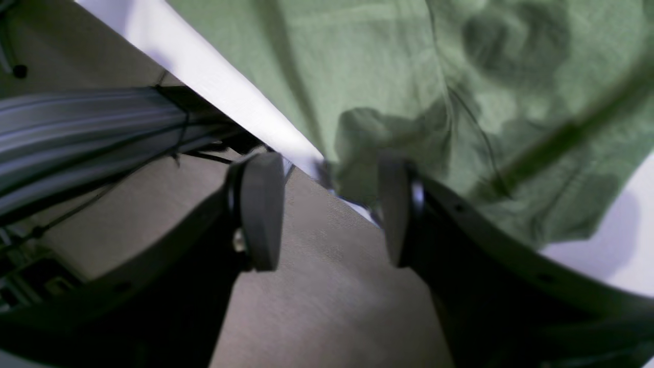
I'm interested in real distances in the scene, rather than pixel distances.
The vector from the spot at (467, 21) to the spot at (413, 141) has a length of 74 mm.
The distance from the camera to the spot at (313, 28) comes out to 181 mm.
Measured from the camera, the spot at (287, 113) is 206 mm away.
The camera sees the spot at (413, 141) at a depth of 188 mm.
